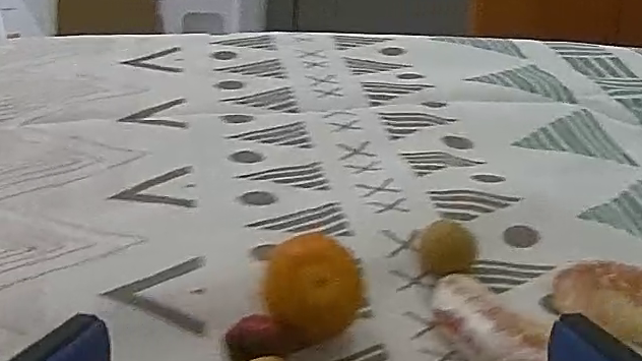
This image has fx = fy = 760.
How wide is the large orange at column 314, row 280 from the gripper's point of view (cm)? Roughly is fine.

4

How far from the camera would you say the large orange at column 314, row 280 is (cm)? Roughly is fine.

29

